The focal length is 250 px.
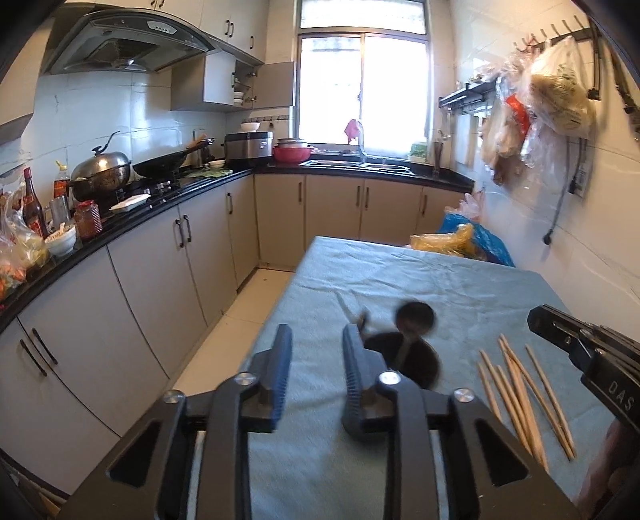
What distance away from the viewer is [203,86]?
1071mm

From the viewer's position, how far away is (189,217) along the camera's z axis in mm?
970

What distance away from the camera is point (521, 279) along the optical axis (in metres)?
0.493

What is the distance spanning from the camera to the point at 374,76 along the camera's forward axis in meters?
1.539

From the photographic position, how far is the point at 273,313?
0.382 meters

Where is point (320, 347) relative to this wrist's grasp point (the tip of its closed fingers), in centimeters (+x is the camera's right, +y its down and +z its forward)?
(0.3, 7.4, 19.5)

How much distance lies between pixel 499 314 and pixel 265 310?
4.255 feet

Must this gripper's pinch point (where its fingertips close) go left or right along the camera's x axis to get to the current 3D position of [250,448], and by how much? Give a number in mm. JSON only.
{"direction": "left", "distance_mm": 68}

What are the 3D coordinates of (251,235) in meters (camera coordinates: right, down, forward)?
(-0.461, -0.229, 1.661)

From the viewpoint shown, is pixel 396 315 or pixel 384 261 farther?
pixel 384 261

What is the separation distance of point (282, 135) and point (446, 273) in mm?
1863

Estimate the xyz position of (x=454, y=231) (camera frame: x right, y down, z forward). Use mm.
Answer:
(588, -159, 938)

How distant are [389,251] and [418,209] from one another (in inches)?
39.22

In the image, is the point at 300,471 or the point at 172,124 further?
the point at 172,124

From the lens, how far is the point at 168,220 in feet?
2.749

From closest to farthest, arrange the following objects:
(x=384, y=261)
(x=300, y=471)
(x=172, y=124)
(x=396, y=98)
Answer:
1. (x=300, y=471)
2. (x=384, y=261)
3. (x=172, y=124)
4. (x=396, y=98)

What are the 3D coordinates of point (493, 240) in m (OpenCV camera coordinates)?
(0.740, -0.116, 0.845)

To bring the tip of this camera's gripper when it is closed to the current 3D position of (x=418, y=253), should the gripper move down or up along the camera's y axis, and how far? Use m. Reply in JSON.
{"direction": "up", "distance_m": 0.071}

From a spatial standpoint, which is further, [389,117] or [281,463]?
[389,117]

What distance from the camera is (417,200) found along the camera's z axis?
1392mm

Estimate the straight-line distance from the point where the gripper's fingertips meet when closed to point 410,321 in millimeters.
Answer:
111

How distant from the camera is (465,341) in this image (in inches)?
13.01

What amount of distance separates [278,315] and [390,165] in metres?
1.607

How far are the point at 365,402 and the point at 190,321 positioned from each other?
3.965 feet

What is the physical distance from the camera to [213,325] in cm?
128.9

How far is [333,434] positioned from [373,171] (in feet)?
4.745

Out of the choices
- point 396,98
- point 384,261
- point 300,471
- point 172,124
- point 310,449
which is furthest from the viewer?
point 396,98
